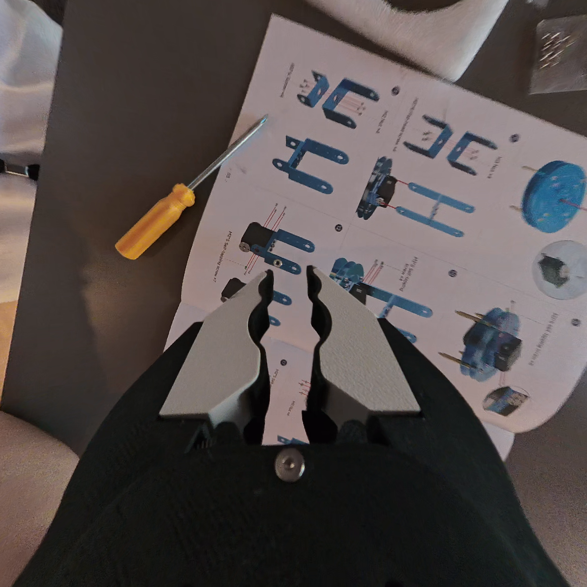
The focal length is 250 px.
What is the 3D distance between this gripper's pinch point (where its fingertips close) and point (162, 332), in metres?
0.125

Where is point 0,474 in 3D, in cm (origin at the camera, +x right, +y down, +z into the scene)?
(-22.4, 13.8, 18.8)

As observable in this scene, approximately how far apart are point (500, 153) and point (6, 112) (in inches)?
14.91

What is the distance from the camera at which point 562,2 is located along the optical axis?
148mm

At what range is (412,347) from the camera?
8.3cm

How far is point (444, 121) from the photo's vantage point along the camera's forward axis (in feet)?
0.535

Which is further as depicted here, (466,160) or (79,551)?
(466,160)

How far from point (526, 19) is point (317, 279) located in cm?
20.9

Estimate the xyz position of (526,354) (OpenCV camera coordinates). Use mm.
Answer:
(166, 43, 175)

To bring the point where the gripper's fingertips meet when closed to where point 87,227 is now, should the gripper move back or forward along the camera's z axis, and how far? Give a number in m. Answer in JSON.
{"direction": "forward", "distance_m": 0.039}

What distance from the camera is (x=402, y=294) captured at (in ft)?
0.581

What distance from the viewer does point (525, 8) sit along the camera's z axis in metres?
0.149

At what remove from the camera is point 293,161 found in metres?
0.172

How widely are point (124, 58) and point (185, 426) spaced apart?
24.1 cm

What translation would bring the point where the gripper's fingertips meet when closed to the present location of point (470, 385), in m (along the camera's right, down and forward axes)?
(0.132, 0.081, 0.028)

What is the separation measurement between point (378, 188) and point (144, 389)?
174 millimetres

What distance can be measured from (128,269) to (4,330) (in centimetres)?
99.9

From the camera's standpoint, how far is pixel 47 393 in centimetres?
21.8

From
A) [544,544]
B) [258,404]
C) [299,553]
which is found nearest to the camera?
[299,553]

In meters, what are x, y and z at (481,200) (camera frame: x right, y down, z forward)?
(0.128, -0.063, 0.168)

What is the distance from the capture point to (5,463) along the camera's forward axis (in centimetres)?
19.5

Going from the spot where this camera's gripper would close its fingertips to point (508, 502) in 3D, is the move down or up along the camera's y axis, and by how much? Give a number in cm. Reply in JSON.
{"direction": "down", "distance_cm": 5.4}

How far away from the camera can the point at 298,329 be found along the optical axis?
191 mm

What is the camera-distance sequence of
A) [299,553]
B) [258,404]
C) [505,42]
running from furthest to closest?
[505,42], [258,404], [299,553]

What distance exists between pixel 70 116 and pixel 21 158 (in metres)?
0.089

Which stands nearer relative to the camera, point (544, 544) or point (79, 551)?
point (79, 551)
